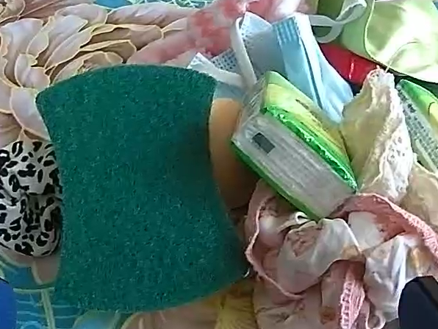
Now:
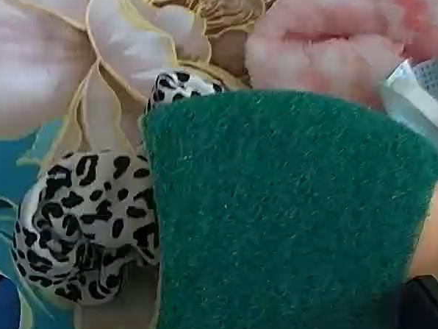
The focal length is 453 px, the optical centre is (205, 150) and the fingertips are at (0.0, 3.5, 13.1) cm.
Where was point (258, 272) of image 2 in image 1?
[112, 158]
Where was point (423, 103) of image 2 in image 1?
[221, 75]
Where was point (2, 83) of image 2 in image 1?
out of view
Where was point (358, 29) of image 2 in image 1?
[179, 52]
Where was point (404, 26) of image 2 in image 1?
[203, 36]
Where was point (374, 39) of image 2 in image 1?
[188, 52]
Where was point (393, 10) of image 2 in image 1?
[195, 31]
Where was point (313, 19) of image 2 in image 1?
[153, 57]
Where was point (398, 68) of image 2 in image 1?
[196, 58]
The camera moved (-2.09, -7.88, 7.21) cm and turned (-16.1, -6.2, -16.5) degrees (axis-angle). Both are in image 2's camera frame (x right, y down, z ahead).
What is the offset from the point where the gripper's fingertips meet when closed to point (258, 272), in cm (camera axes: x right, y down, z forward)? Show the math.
Match in image 1: (112, 158)
Lens distortion: small
With the camera's turn undone = (112, 158) rotated by (16.1, 6.2, 16.5) degrees = (179, 10)
Shift in y = 10 − 272 = -262 px
Pixels from centre = 10 − 150 = -140 px
Depth = (focal length × move down − pixels from centre × move ahead) ÷ shift = (453 × (-7.88) − (-140) × 7.21) ÷ (-262) = (-3569.64 − (-1009.4)) ÷ (-262) = -2560.24 ÷ (-262) = 9.8 cm
Right of the camera = (x − centre x) × depth ÷ focal length = (258 − 205) × 9.8 ÷ 453 = 1.1 cm
Down from the camera = (y − centre y) × depth ÷ focal length = (272 − 150) × 9.8 ÷ 453 = 2.6 cm
From the fingertips = (right, down, depth) − fingertips = (1.1, 2.6, 9.8) − (0.0, 3.5, 13.1) = (1.1, -0.9, -3.3) cm
Is that point where the fingertips would close? maybe
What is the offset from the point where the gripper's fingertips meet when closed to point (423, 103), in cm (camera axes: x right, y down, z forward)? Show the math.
Match in image 1: (221, 75)
Lens distortion: significant, but it mostly cancels in the depth
With the camera's turn undone = (221, 75) rotated by (16.1, 6.2, 16.5) degrees = (316, -50)
Shift in y = -50 − 103 = -153 px
Pixels from centre = -50 − 150 = -200 px
Depth = (focal length × move down − pixels from centre × move ahead) ÷ shift = (453 × (-7.88) − (-200) × 7.21) ÷ (-153) = (-3569.64 − (-1442)) ÷ (-153) = -2127.64 ÷ (-153) = 13.9 cm
Right of the camera ≈ 7.3 cm
Down from the camera ≈ -1.6 cm
From the fingertips = (right, down, depth) − fingertips = (7.3, -1.6, 13.9) − (0.0, 3.5, 13.1) = (7.3, -5.1, 0.8) cm
Is that point where the fingertips would close? no
